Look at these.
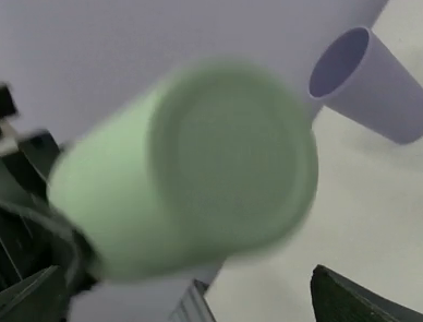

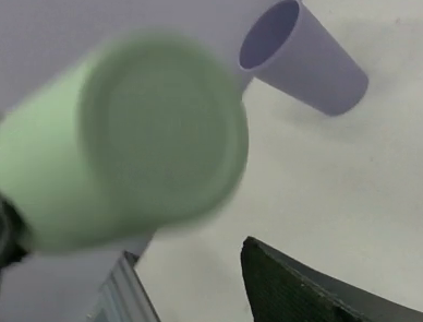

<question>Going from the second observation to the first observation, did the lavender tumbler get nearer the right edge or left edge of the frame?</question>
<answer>Right edge</answer>
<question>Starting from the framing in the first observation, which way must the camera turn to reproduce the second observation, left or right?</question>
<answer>Right</answer>
